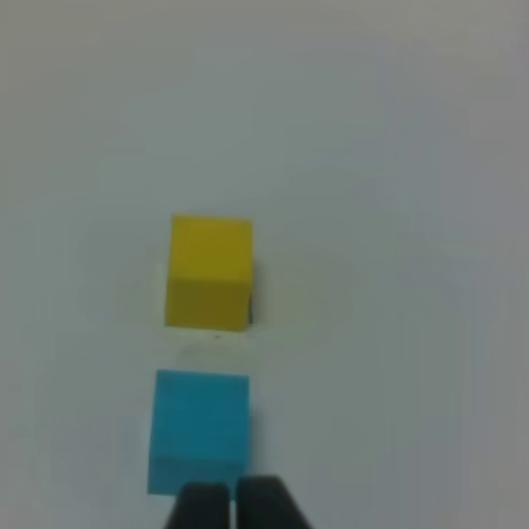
[request] Let's figure out how wide the yellow cube seen at (210,285) is. Roughly is fine.
[reply] 4 centimetres
[request] How long would the yellow cube seen at (210,285) be if I held it up to a ruler? Roughly is fine.
[reply] 5 centimetres
